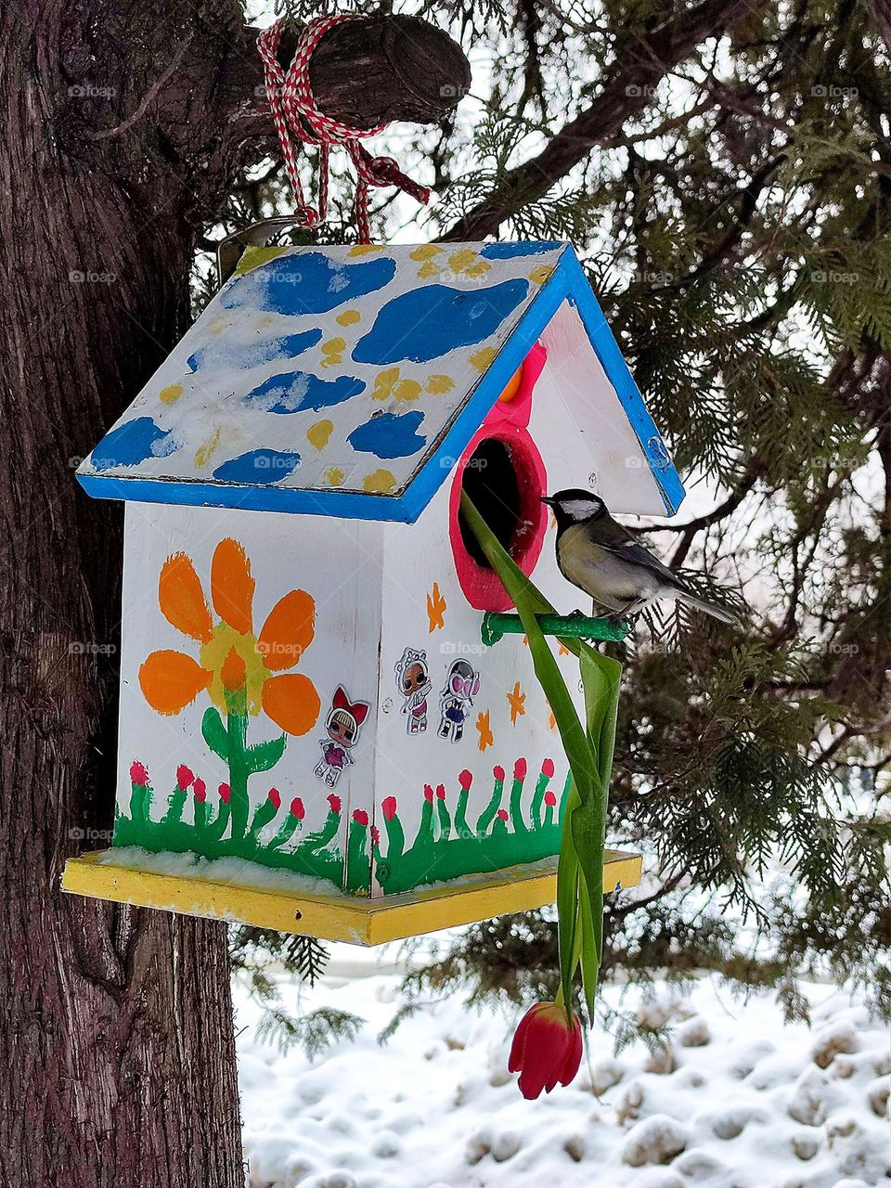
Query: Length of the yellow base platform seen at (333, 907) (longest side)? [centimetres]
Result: 31 cm
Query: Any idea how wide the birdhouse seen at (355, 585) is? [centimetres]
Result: 29 cm
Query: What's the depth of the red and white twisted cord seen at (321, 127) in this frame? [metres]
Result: 1.13 m
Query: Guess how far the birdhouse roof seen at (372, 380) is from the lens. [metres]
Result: 1.04 m
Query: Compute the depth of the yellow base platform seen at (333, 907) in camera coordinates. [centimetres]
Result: 98 cm
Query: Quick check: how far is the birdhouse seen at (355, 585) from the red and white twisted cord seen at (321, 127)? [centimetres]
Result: 29 cm
